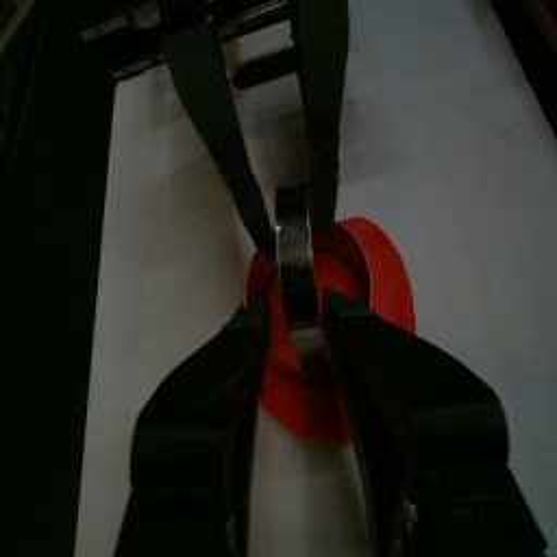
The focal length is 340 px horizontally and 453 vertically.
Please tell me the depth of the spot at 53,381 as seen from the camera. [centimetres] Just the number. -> 18.6
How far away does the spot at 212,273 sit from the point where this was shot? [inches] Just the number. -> 7.3
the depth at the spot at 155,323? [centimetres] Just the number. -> 18.4
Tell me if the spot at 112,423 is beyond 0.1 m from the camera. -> yes
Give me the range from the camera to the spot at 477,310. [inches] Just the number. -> 6.0
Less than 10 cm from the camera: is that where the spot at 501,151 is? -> no
